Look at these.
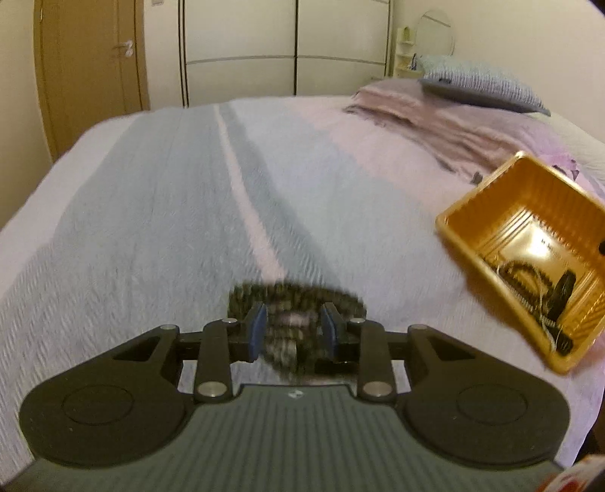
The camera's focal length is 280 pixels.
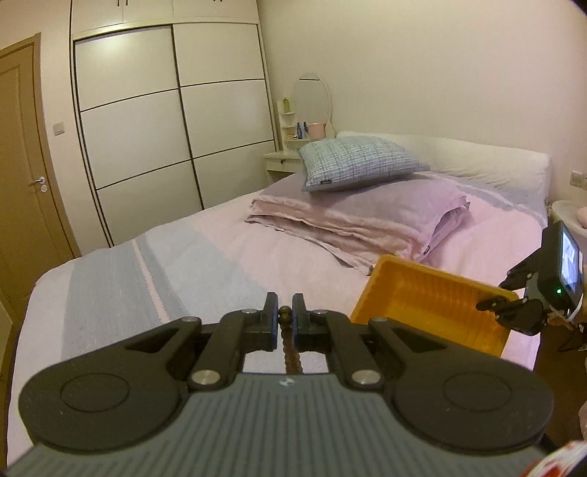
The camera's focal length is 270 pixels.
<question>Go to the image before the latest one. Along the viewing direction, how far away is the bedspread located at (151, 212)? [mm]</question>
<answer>372 mm</answer>
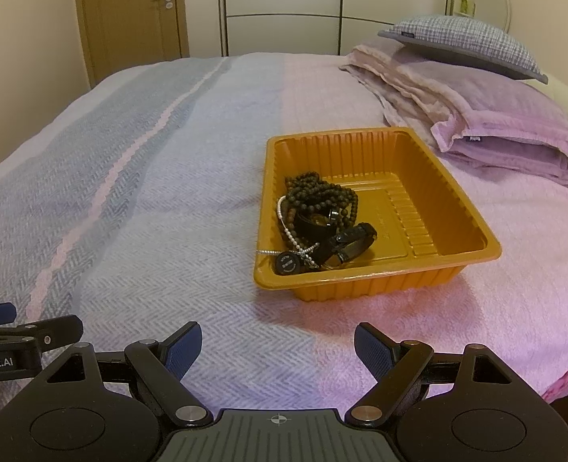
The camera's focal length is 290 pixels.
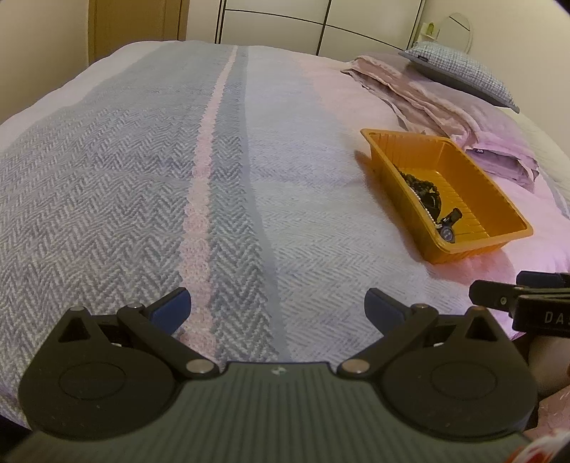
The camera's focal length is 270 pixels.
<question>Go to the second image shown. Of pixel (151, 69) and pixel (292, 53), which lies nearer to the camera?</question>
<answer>pixel (151, 69)</answer>
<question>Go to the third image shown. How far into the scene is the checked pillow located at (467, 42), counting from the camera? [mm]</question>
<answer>515 mm</answer>
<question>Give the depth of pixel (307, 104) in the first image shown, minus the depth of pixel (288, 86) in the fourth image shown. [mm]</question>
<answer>383 mm</answer>
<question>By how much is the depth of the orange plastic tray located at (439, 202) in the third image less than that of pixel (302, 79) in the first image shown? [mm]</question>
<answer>1649 mm</answer>
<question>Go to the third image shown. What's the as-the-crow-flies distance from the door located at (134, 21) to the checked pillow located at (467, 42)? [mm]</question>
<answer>2142 mm</answer>
